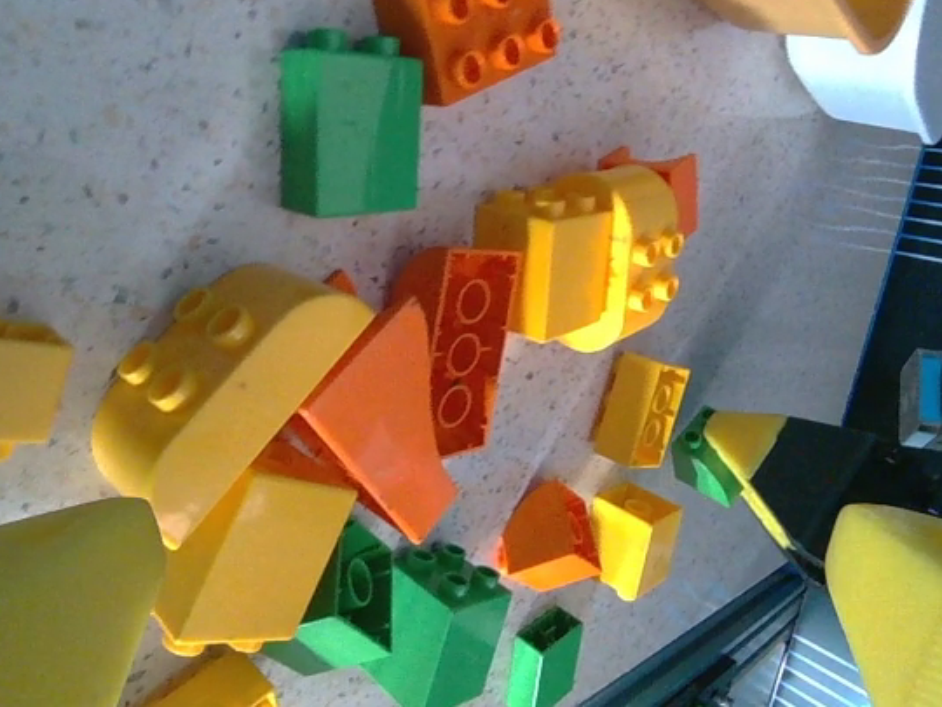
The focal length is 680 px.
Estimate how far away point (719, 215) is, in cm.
35.4
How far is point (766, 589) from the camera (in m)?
0.611
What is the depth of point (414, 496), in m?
0.182
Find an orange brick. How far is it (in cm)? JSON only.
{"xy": [473, 16], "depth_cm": 17.3}
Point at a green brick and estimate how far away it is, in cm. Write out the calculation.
Pixel: (349, 100)
Endpoints: (350, 44), (350, 213)
Apparent span = 213 - 44 = 169 px
True span ≈ 3.9 cm
Depth = focal length * true span / apparent span = 680 * 3.9 / 169 = 15.7 cm
